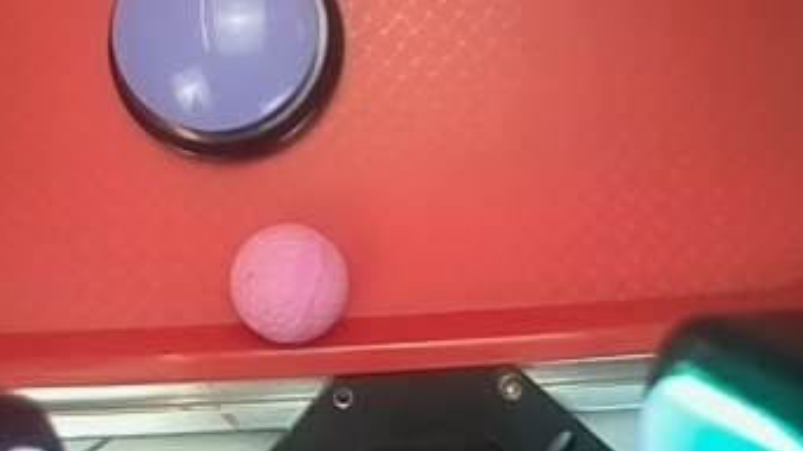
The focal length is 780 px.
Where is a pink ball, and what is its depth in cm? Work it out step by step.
Position in the image: (289, 283)
Edges: (289, 224), (289, 344)
Apparent size = 344 - 224 = 120 px
Physical size ~ 4.0 cm
Depth = focal length * physical size / apparent size = 780 * 4.0 / 120 = 26.0 cm
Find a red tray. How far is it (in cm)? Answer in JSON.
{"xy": [409, 174], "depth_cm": 29.1}
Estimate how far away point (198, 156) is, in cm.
28.9
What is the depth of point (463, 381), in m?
0.274
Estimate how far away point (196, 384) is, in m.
0.280
